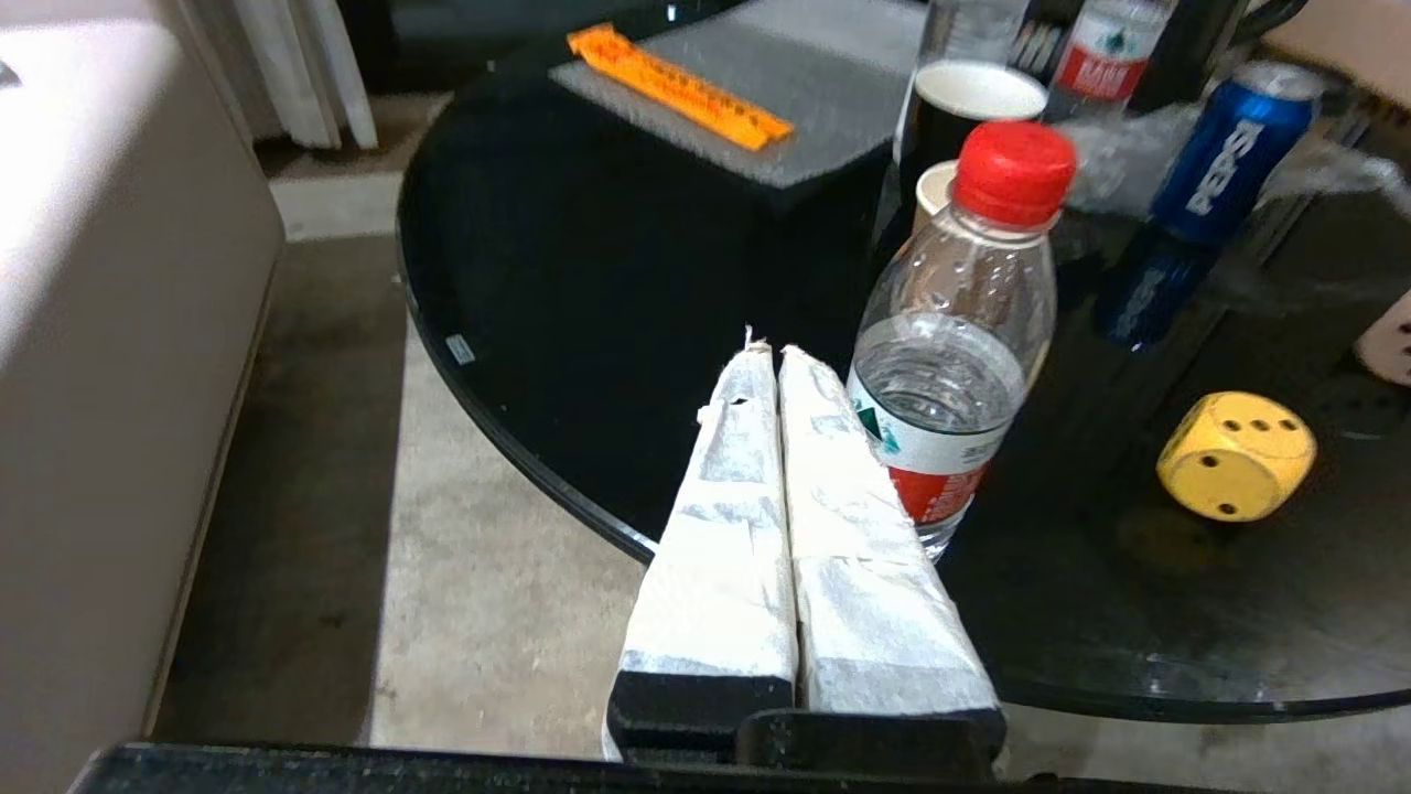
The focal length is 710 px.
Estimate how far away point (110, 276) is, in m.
0.564
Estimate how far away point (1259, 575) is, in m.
0.360
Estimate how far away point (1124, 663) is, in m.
0.326
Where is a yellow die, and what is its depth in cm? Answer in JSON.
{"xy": [1236, 454], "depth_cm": 34.8}
